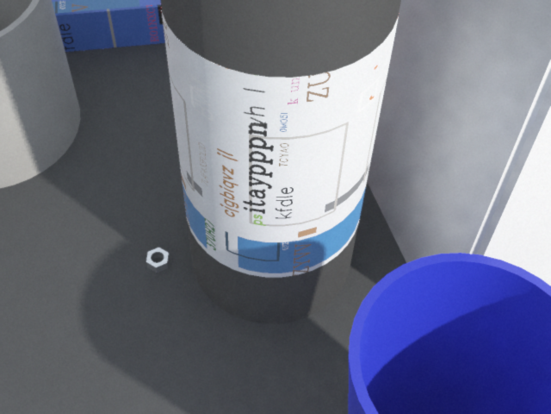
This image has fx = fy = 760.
Question: Work out how far the nut located at column 157, row 254 is from the camera's viewpoint.
Options: 18.5 cm | 35.6 cm
Answer: 35.6 cm

Question: Find the real distance, not the image one, between the spot at column 227, row 247 and the nut located at column 157, row 254.
Options: 4.6 cm | 3.1 cm | 10.4 cm | 6.9 cm
Answer: 6.9 cm

Question: depth of the spot at column 543, row 116
Options: 44.0 cm | 6.1 cm | 22.7 cm | 11.7 cm
Answer: 22.7 cm

Question: Is distance camera to the spot at column 502, row 213 smaller than 10 cm?
Options: No | Yes
Answer: No

